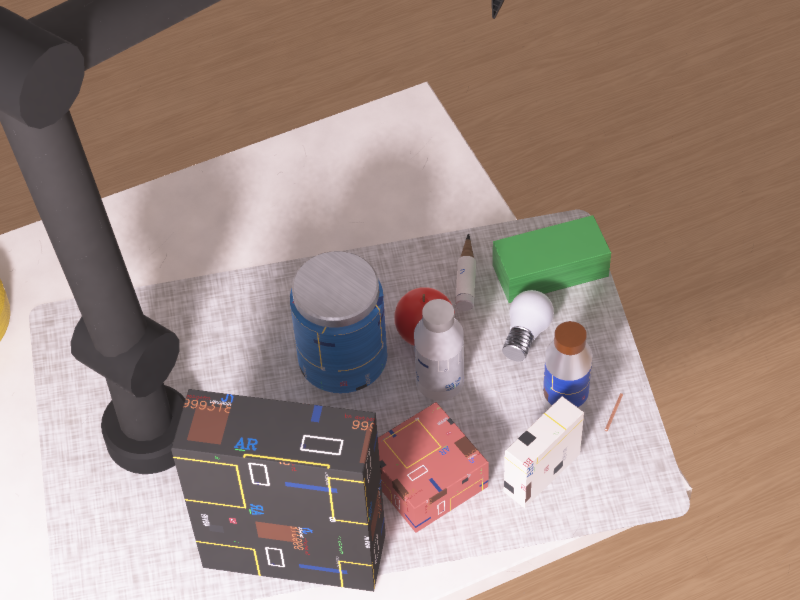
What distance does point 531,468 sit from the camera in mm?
1576

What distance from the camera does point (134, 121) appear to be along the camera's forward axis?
276.3 centimetres

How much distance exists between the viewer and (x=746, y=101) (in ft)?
9.008

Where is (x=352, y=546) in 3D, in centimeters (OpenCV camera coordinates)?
(-4.2, 21.7, 151.5)

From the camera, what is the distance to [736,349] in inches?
96.98

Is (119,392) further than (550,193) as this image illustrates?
No

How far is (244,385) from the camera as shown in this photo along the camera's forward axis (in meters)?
1.720

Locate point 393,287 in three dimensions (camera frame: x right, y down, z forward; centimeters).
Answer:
(-0.7, -1.3, 178.6)

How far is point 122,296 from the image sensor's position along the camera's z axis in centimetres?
146.5

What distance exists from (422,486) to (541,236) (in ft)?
1.052

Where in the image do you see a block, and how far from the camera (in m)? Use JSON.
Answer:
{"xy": [551, 258], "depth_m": 1.750}

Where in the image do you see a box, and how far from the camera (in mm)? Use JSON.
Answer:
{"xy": [543, 452], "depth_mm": 1576}

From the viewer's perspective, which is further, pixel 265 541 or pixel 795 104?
pixel 795 104

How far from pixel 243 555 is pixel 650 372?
3.343ft

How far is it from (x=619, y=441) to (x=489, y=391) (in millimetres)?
138

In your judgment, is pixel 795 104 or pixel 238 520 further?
pixel 795 104

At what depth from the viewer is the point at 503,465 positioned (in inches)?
65.16

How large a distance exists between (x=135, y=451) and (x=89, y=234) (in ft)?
1.062

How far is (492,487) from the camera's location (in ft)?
5.384
